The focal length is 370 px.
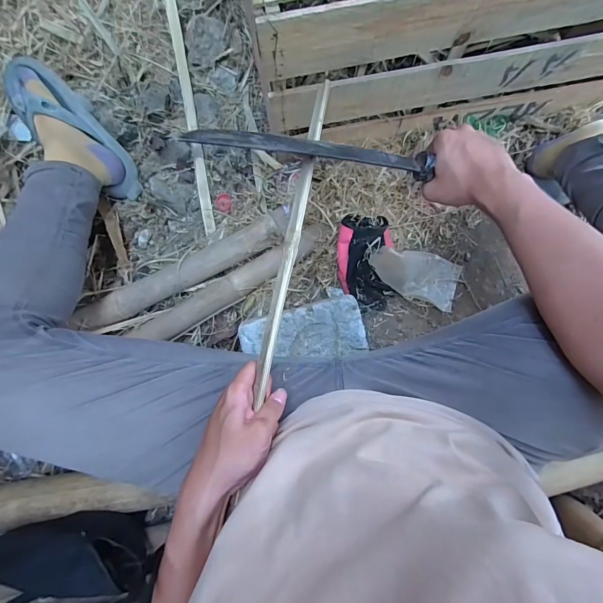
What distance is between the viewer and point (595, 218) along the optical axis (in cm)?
51.8

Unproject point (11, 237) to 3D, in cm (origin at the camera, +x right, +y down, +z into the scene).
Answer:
(-40.9, -9.1, 51.6)

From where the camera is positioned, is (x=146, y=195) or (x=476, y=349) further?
(x=146, y=195)

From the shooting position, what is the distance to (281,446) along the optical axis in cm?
34.3

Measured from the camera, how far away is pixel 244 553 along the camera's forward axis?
271 millimetres

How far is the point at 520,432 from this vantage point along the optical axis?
0.38m

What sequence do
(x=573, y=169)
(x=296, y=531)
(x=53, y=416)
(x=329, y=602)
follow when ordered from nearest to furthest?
1. (x=329, y=602)
2. (x=296, y=531)
3. (x=53, y=416)
4. (x=573, y=169)

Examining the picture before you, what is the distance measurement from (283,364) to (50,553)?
407 millimetres

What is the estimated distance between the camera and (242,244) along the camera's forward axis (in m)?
0.65

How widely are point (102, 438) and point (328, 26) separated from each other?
0.51 meters

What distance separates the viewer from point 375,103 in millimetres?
551

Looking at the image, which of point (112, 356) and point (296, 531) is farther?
point (112, 356)

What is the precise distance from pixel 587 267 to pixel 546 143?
462mm

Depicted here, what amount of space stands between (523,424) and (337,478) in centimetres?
21.6

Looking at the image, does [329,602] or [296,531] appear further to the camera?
[296,531]

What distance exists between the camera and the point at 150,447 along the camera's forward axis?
408mm

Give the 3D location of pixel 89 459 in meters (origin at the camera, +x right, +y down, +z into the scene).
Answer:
(-0.233, 0.174, 0.402)

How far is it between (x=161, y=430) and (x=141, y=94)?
64.9 cm

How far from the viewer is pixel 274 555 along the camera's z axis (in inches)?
10.24

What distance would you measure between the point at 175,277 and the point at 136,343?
0.23 meters

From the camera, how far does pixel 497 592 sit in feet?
0.56

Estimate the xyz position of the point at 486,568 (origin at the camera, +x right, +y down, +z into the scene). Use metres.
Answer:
(0.092, 0.133, 0.182)

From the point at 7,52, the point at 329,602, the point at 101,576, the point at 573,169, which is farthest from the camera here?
the point at 7,52
